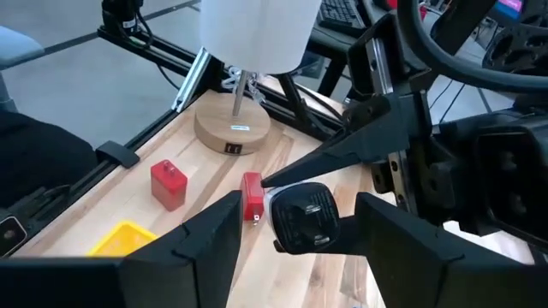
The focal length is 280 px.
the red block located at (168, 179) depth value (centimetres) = 36.0
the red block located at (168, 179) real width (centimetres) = 6.5
